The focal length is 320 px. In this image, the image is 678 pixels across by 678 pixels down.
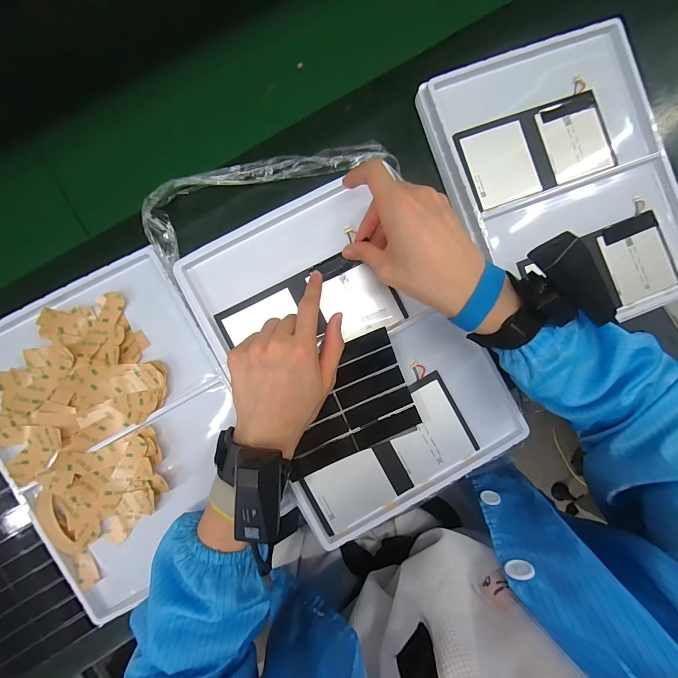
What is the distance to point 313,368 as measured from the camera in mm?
273

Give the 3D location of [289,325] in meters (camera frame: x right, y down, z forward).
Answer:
(-0.044, -0.012, 0.294)

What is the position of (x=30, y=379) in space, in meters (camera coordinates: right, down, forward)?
(-0.312, 0.041, 0.331)

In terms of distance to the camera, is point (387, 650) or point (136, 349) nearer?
point (387, 650)

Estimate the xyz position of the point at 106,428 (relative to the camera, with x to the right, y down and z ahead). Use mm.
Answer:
(-238, 92, 335)

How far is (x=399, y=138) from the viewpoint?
0.376m

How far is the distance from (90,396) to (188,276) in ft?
0.515

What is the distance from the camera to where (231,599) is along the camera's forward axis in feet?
0.830

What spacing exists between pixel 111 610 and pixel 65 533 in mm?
99

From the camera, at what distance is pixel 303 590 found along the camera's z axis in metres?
0.374

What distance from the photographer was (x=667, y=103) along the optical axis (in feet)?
1.313

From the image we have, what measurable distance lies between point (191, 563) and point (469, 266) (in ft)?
1.070

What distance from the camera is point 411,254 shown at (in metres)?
0.251

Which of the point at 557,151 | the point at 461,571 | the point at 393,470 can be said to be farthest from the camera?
the point at 557,151

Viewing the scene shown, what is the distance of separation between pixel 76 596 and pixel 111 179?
444 mm

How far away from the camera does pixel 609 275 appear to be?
0.367m

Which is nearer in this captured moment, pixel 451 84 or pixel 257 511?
pixel 257 511

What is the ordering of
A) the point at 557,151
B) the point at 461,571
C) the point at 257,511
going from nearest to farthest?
the point at 257,511 < the point at 461,571 < the point at 557,151

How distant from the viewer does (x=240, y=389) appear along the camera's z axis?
11.00 inches

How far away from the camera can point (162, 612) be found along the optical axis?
9.87 inches

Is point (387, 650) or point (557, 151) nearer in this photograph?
point (387, 650)

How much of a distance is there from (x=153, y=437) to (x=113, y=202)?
267 mm

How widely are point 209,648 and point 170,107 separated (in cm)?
54.3
